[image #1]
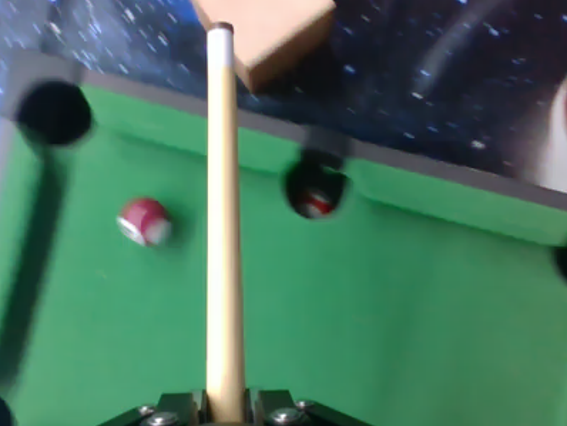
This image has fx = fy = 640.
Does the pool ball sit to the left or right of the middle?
left
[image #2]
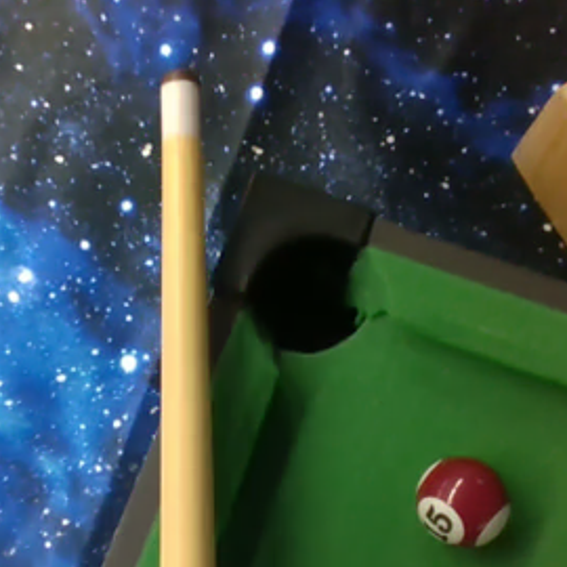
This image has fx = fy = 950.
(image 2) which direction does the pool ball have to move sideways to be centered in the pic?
left
